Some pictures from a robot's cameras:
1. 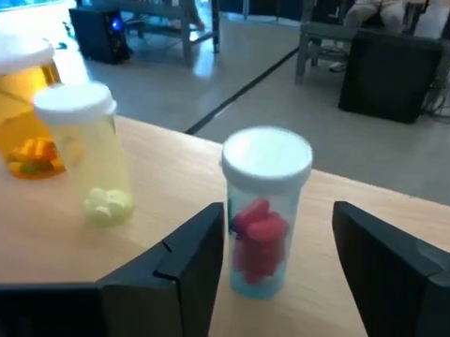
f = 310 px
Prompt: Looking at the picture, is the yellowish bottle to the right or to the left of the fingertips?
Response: left

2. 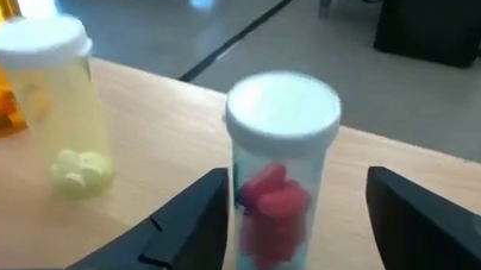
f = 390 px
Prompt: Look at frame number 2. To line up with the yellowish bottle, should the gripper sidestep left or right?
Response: left

